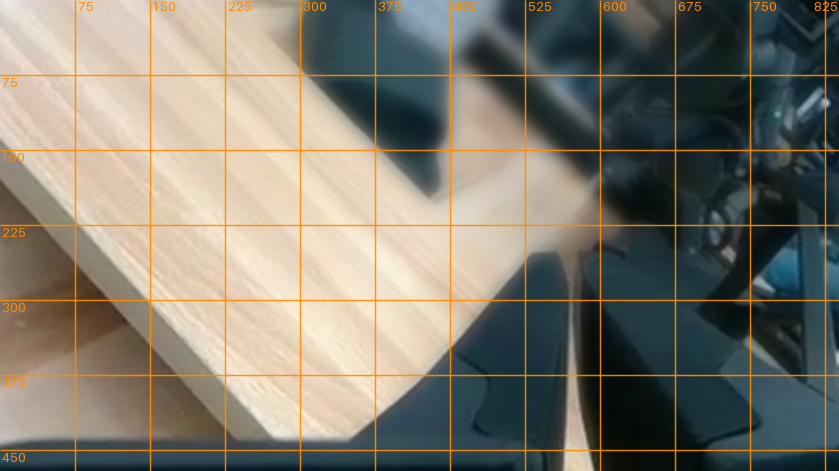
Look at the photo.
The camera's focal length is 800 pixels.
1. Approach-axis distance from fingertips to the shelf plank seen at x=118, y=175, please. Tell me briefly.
Close to 6.6 in.
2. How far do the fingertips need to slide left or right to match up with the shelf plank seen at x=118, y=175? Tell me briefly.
5.7 in left, more or less.
